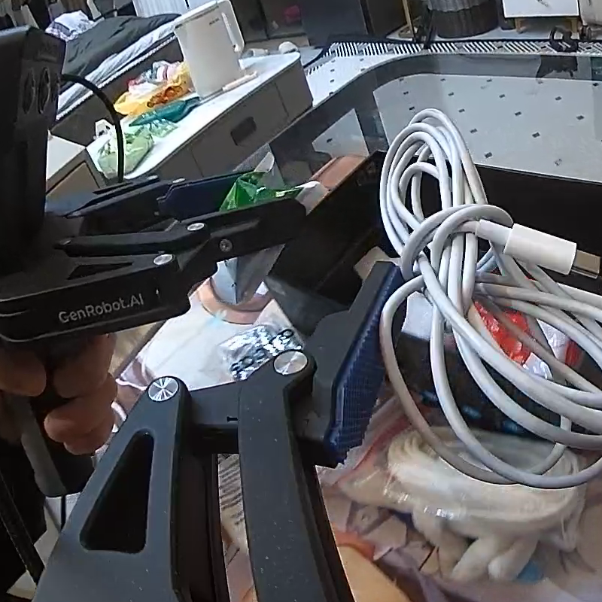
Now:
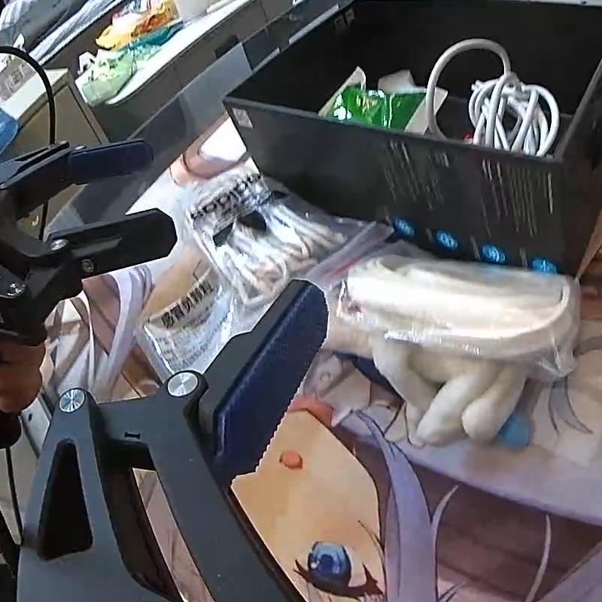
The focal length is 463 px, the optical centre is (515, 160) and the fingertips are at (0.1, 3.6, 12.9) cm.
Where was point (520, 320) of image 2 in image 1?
[536, 506]
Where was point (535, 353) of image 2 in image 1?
[547, 528]
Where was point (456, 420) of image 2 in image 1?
[482, 569]
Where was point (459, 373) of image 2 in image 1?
[485, 535]
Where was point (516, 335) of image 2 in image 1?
[533, 518]
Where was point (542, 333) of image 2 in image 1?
[554, 516]
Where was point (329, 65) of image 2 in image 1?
[352, 227]
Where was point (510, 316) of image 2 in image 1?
[528, 502]
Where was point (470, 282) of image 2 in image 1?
[493, 468]
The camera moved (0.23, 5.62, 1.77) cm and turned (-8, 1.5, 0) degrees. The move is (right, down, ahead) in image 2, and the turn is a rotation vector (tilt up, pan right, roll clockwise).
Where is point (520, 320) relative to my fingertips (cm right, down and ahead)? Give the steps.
Same point in image 1: (536, 506)
Lens distortion: too large to triangulate
Depth ≈ 12.6 cm
Right of the camera ≈ 0.1 cm
Down from the camera ≈ 4.5 cm
Offset = (right, down, depth) - fingertips = (0.1, 4.5, 12.6) - (0.1, 3.6, 12.9) = (0.0, 0.9, -0.3) cm
Between the fingers? yes
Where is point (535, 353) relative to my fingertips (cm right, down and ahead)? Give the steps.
Same point in image 1: (547, 528)
Lens distortion: too large to triangulate
Depth ≈ 12.2 cm
Right of the camera ≈ 0.6 cm
Down from the camera ≈ 5.4 cm
Offset = (right, down, depth) - fingertips = (0.6, 5.4, 12.2) - (0.1, 3.6, 12.9) = (0.5, 1.8, -0.7) cm
Between the fingers? maybe
